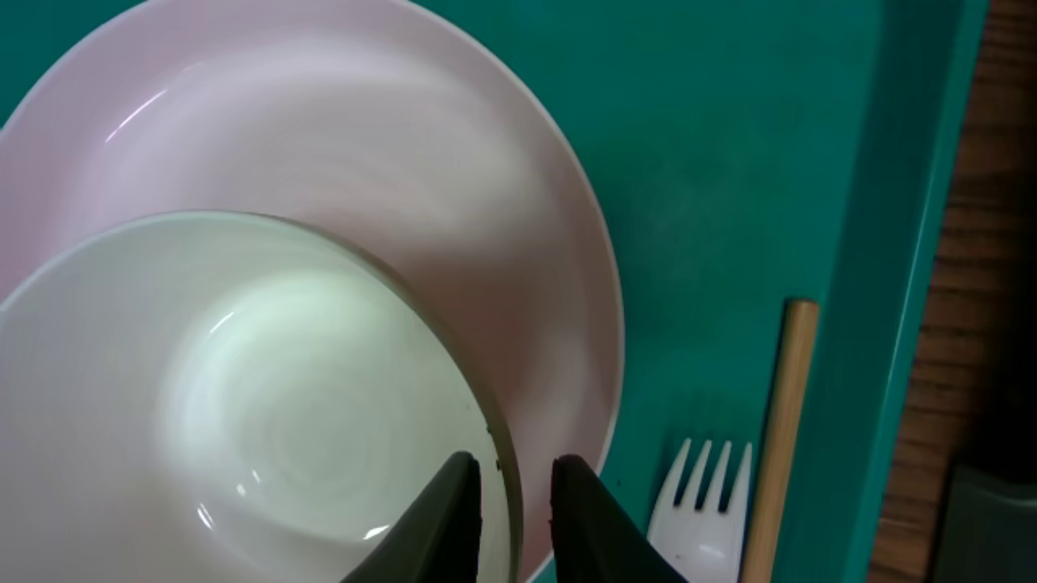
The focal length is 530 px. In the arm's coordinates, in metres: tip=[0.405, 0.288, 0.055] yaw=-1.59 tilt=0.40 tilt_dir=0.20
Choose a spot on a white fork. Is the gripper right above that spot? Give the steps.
White fork: at (692, 535)
Where the gripper would land: (530, 409)
Offset right in the picture ≈ 0.044 m
Offset up in the picture ≈ -0.033 m
Picture right, in the arm's axes = (cos(yaw), sin(yaw)) = (cos(-1.59), sin(-1.59)) = (-0.019, -1.000)
Picture up, in the arm's axes = (-sin(yaw), cos(yaw)) = (1.000, -0.019)
Move = offset right × picture right + offset up × picture up = 0.044 × (-0.019, -1.000) + (-0.033) × (1.000, -0.019) = (-0.034, -0.043) m
Target = tip + move = (0.405, 0.288) + (-0.034, -0.043) = (0.371, 0.245) m
Length of the move = √((-0.034)² + (-0.043)²) = 0.055 m
Lined up (within 0.02 m)? 0.055 ≥ 0.02, so no
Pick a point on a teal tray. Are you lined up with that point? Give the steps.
Teal tray: at (757, 114)
Where the gripper would land: (530, 409)
Offset right in the picture ≈ 0.060 m
Offset up in the picture ≈ 0.080 m
Picture right, in the arm's axes = (cos(yaw), sin(yaw)) = (cos(-1.59), sin(-1.59)) = (-0.019, -1.000)
Picture up, in the arm's axes = (-sin(yaw), cos(yaw)) = (1.000, -0.019)
Move = offset right × picture right + offset up × picture up = 0.060 × (-0.019, -1.000) + 0.080 × (1.000, -0.019) = (0.079, -0.062) m
Target = tip + move = (0.405, 0.288) + (0.079, -0.062) = (0.484, 0.226) m
Length of the move = √(0.079² + (-0.062)²) = 0.100 m
Lined up (within 0.02 m)? 0.100 ≥ 0.02, so no
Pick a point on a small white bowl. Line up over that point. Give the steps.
Small white bowl: at (243, 404)
Where the gripper would land: (530, 409)
Offset right in the picture ≈ -0.081 m
Offset up in the picture ≈ -0.001 m
Picture right, in the arm's axes = (cos(yaw), sin(yaw)) = (cos(-1.59), sin(-1.59)) = (-0.019, -1.000)
Picture up, in the arm's axes = (-sin(yaw), cos(yaw)) = (1.000, -0.019)
Move = offset right × picture right + offset up × picture up = -0.081 × (-0.019, -1.000) + (-0.001) × (1.000, -0.019) = (0.001, 0.081) m
Target = tip + move = (0.405, 0.288) + (0.001, 0.081) = (0.406, 0.369) m
Length of the move = √(0.001² + 0.081²) = 0.081 m
Lined up already (within 0.02 m)? 0.081 ≥ 0.02, so no
